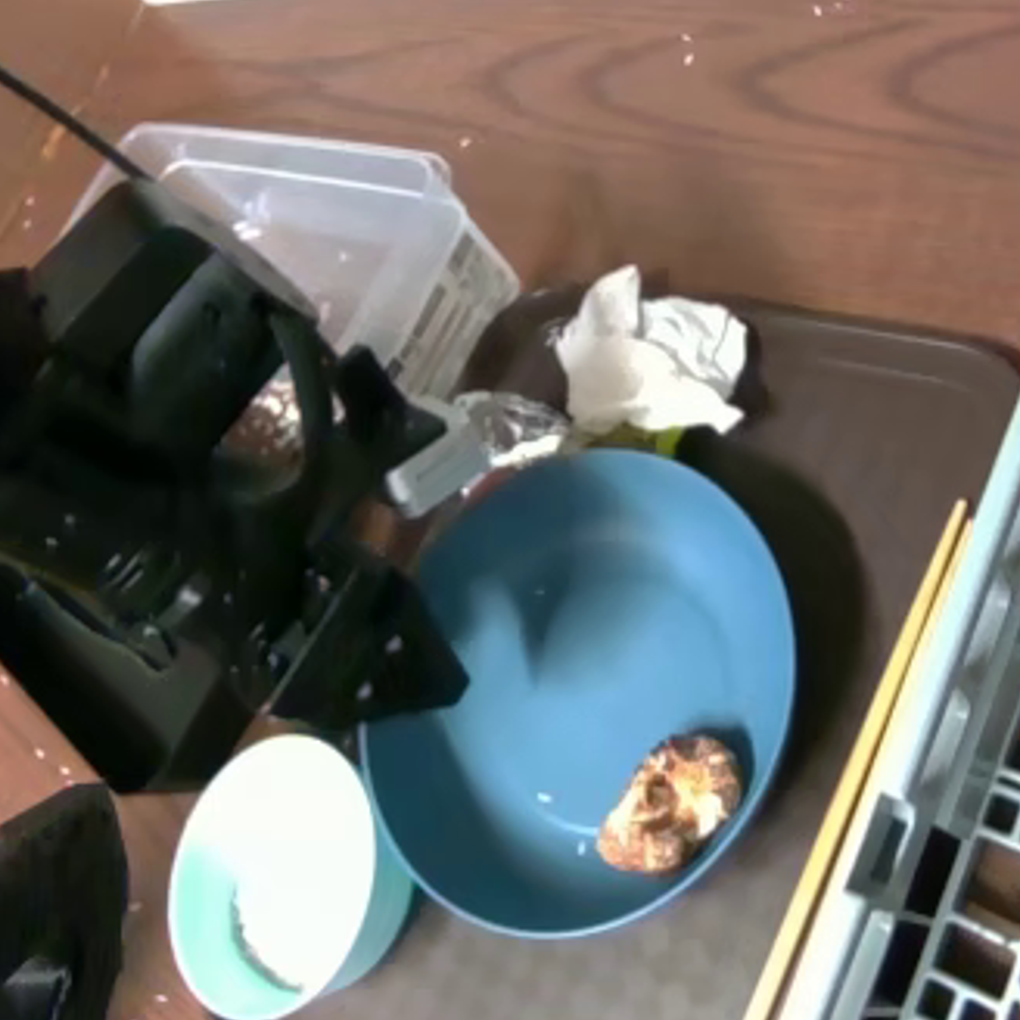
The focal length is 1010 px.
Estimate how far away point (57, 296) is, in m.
0.290
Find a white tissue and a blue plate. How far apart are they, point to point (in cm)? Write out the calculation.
White tissue: pixel (657, 352), depth ≈ 48.5 cm
Blue plate: pixel (601, 583), depth ≈ 47.4 cm
Difference across the image ≈ 11.3 cm
Depth difference = 48.5 - 47.4 = 1.1 cm
Total distance = √(difference across the image² + depth difference²) = √(11.3² + 1.1²) = 11.4 cm
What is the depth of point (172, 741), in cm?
56.7
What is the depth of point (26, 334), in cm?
29.0
